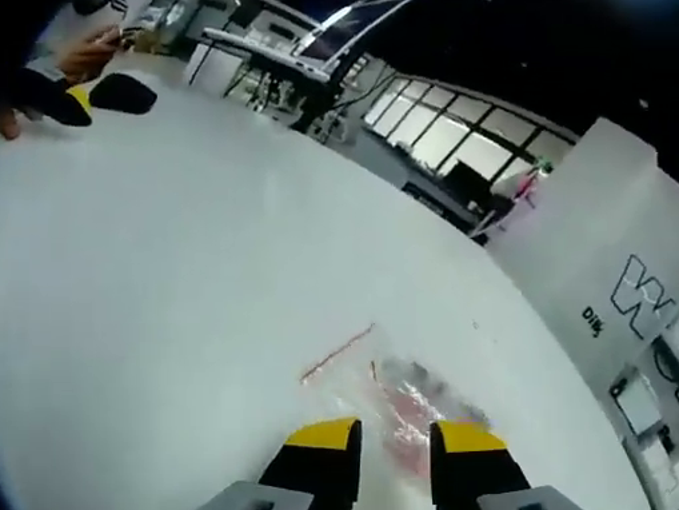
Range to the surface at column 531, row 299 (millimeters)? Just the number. 1999
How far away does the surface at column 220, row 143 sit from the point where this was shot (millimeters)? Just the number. 295
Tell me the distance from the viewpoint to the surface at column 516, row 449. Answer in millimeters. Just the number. 151
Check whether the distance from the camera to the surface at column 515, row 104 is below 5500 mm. Yep
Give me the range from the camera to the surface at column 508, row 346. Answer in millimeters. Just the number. 309
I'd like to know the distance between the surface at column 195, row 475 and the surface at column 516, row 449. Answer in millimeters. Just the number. 225
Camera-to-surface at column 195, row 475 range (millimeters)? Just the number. 63
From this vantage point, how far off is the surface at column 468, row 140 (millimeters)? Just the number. 3677
